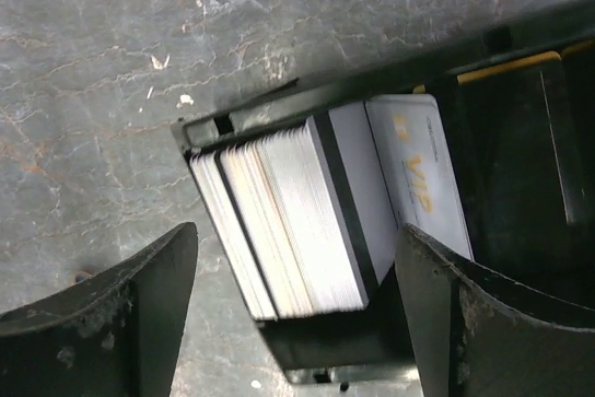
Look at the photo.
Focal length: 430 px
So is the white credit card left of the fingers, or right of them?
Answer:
right
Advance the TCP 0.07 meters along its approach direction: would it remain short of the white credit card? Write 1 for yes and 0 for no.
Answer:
0
